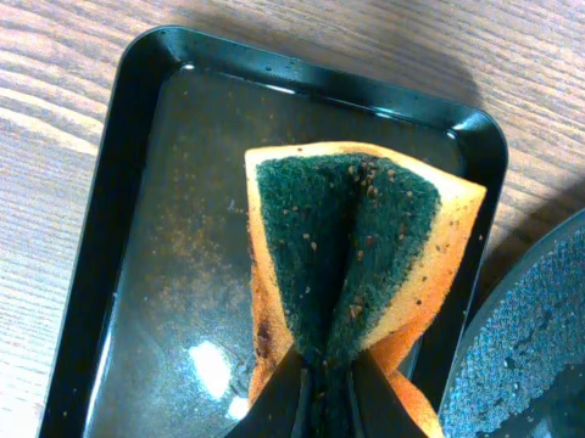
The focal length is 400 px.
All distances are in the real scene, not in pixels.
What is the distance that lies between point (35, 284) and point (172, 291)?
0.247 ft

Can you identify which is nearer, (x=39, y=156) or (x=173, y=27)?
(x=173, y=27)

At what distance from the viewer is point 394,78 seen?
0.721 ft

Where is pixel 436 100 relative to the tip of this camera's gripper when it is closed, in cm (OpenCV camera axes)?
(6.0, -9.0, 8.6)

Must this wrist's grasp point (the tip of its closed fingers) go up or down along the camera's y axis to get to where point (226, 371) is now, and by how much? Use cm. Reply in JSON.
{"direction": "down", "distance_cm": 5.3}

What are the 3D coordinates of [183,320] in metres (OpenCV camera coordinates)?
(-0.060, 0.056, 0.226)

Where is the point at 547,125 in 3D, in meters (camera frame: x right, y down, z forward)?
(0.151, -0.055, 0.220)

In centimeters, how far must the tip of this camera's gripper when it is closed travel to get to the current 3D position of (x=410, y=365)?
15.2

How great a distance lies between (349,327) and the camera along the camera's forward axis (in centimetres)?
7.9

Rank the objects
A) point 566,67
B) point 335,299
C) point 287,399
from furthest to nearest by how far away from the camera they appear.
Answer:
point 566,67 > point 335,299 > point 287,399

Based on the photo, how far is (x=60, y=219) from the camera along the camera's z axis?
0.23 metres

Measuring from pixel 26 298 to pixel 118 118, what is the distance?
0.12 meters

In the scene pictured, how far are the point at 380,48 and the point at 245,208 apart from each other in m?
0.12

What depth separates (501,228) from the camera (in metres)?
0.22

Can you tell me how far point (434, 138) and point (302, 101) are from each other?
0.250ft

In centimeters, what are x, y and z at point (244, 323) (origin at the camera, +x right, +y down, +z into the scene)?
(-2.6, 5.8, 22.5)

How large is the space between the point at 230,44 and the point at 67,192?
0.12m

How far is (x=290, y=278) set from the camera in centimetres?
8.4

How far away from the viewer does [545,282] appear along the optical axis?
0.22 m

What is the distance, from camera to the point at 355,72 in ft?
0.72

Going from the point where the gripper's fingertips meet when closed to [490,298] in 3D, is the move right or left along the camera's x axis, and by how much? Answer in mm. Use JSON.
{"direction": "right", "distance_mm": 103}

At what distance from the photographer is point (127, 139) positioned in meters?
0.20

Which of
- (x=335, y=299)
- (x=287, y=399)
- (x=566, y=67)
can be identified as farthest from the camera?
(x=566, y=67)

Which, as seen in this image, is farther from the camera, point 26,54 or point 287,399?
point 26,54

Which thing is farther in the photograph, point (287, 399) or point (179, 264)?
point (179, 264)

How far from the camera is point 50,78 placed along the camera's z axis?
22.3 cm

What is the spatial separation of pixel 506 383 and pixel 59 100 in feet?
0.99
